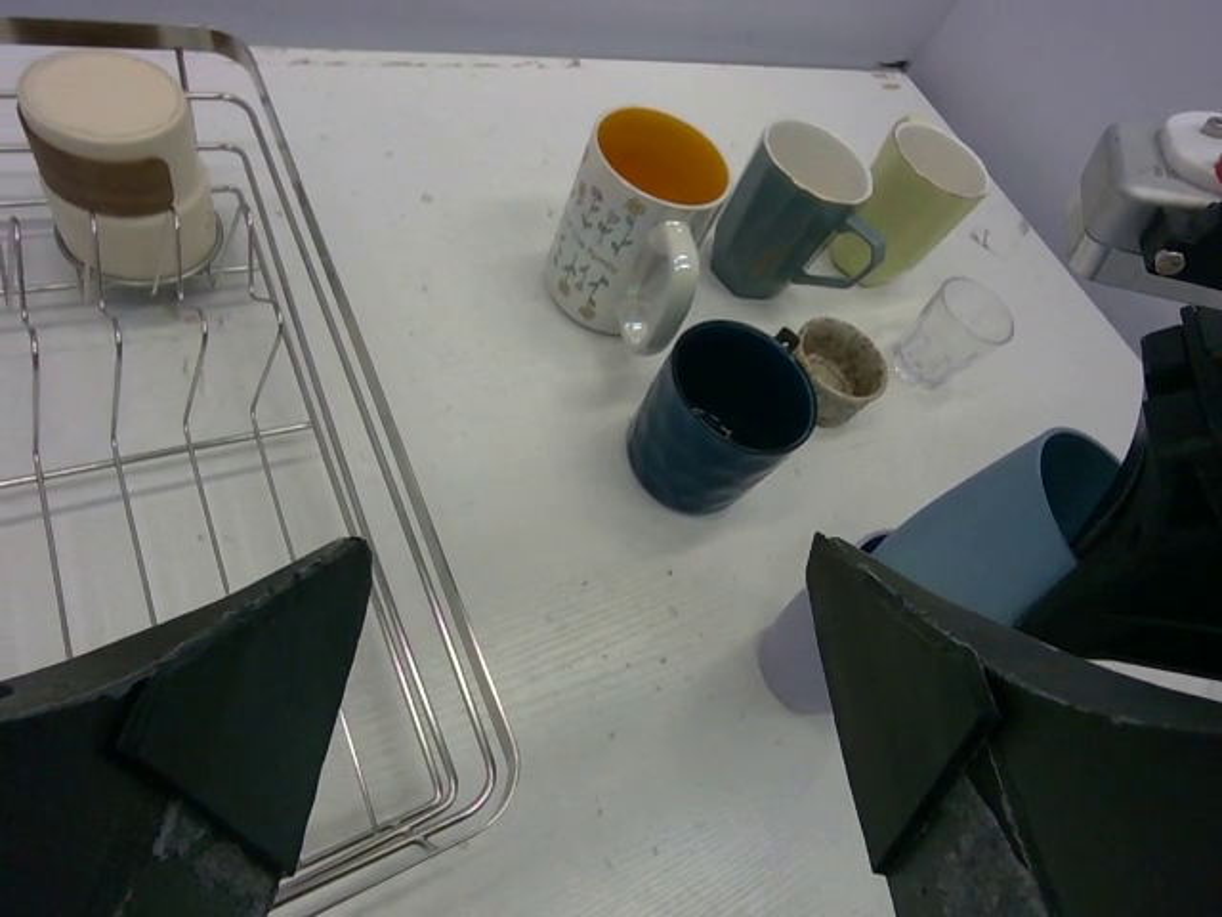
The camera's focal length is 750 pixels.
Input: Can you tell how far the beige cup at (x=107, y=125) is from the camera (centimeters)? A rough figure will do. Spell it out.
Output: Thirty-two centimetres
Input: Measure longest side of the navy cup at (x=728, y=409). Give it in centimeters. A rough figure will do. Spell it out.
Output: Thirteen centimetres
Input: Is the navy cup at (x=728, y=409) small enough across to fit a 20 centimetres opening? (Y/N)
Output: Y
